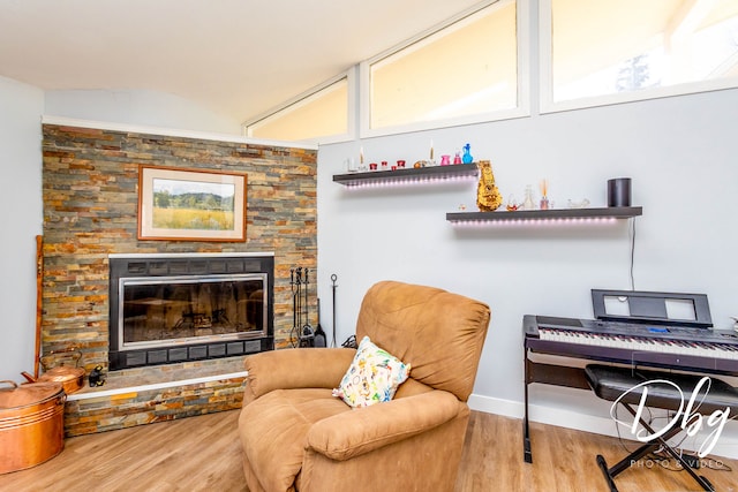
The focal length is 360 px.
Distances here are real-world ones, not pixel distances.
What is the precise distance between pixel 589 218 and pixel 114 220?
11.0ft

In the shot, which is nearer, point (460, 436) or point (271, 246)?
point (460, 436)

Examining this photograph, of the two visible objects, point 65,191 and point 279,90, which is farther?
point 279,90

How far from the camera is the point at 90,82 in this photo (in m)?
2.74

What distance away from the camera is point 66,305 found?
101 inches

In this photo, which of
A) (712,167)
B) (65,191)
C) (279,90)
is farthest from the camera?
(279,90)

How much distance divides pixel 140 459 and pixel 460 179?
2773 mm

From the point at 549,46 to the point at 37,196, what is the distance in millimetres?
3745

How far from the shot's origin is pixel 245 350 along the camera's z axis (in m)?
3.05

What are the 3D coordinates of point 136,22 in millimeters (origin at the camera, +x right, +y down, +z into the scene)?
(-1362, -1311, 2121)

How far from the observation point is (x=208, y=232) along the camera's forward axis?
2949 millimetres

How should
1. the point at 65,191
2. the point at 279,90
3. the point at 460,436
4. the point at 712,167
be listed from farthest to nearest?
the point at 279,90 → the point at 65,191 → the point at 712,167 → the point at 460,436

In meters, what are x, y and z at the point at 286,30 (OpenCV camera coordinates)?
(-0.58, -1.50, 2.53)

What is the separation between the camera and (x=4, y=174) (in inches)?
93.7

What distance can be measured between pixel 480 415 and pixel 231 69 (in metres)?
3.32

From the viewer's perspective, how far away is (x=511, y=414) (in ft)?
8.66

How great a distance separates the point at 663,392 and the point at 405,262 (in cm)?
180

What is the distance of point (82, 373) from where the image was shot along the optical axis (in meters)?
2.43

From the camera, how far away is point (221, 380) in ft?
8.77

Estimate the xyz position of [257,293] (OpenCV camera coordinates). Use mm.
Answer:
(-964, 410, 3135)

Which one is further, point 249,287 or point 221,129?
point 221,129

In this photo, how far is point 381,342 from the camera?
6.58ft

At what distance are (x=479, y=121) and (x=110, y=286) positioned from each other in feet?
9.93
